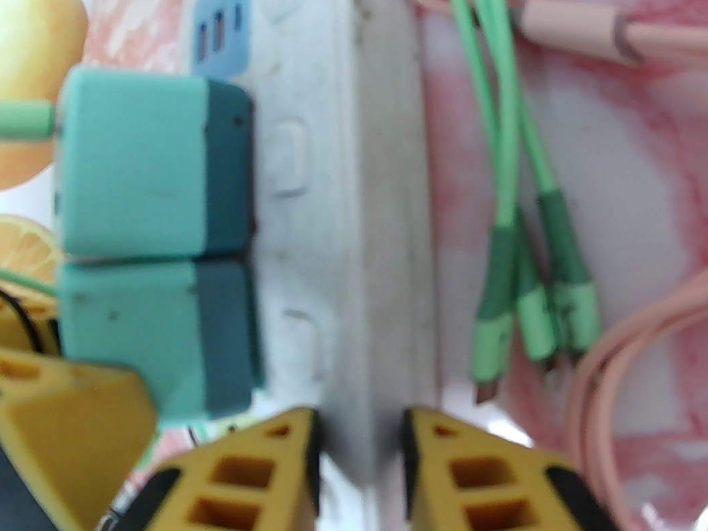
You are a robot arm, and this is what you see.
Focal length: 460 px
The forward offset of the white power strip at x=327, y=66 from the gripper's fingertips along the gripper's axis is 0.033 meters.
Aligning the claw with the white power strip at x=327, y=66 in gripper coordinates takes 0.010 meters left and 0.070 meters up.
